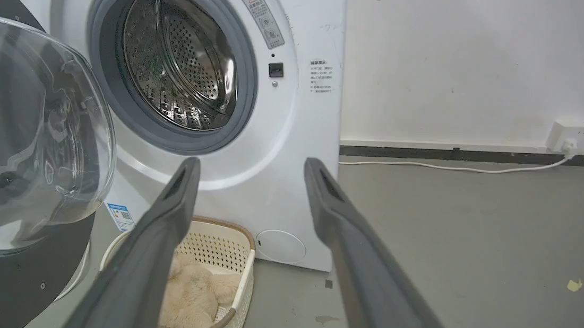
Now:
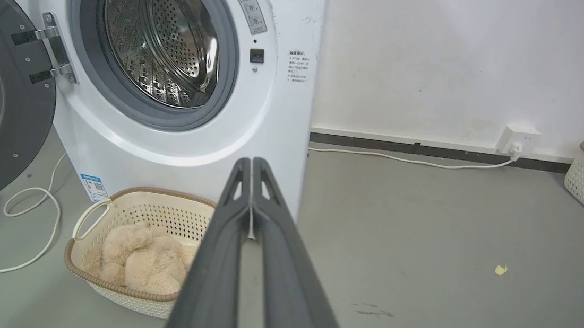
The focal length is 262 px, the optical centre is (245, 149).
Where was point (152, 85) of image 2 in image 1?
[173, 110]
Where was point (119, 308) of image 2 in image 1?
out of view
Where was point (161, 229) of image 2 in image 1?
[189, 257]
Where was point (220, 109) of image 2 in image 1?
[242, 128]
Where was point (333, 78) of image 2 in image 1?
[356, 87]
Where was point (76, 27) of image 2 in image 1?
[97, 60]
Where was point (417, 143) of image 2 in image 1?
[456, 148]
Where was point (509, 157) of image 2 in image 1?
[563, 155]
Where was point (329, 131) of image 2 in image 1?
[358, 142]
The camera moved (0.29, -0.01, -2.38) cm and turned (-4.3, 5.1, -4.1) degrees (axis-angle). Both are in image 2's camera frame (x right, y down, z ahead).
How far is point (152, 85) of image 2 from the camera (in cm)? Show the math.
Match in image 1: (173, 110)
Lens distortion: small
With the camera's turn undone = (173, 110) rotated by (4.3, -5.1, 4.1) degrees = (150, 82)
Shift in y = 82 − 85 = -3 px, too small to triangulate
Depth ≈ 59.7 cm
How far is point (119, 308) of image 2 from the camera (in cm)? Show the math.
Match in image 1: out of view, so can't triangulate
Depth ≈ 55.7 cm
